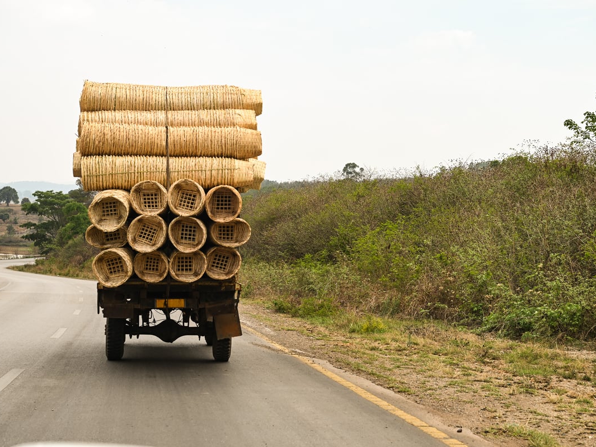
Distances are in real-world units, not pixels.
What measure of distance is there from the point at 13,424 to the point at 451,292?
10518mm

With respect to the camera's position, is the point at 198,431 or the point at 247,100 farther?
the point at 247,100

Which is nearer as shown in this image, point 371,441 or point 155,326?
point 371,441

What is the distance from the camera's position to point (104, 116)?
9375 mm

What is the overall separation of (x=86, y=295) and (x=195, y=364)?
63.1 feet

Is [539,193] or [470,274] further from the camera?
[539,193]

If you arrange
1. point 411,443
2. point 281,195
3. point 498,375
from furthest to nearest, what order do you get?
point 281,195
point 498,375
point 411,443

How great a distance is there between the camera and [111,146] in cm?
907

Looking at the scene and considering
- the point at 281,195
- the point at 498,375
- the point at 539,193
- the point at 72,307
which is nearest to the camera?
the point at 498,375

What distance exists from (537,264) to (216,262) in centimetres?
711

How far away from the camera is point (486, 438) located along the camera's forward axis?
5.80m

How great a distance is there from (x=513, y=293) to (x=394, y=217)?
11638mm

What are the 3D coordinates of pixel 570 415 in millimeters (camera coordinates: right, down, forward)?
(2737, 1934, 6536)

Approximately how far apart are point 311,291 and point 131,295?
11264 millimetres

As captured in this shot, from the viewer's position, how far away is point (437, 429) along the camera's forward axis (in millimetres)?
6051

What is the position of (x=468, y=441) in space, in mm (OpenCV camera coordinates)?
(1489, 1900, 5683)

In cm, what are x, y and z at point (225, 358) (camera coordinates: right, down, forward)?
(-108, 201, 967)

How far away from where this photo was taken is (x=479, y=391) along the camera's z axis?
305 inches

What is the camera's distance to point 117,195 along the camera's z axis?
28.1ft

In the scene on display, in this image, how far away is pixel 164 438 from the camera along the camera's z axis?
5.50m

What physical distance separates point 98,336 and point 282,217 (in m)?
21.3

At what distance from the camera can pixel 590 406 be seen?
6.89m

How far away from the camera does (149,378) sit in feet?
27.5
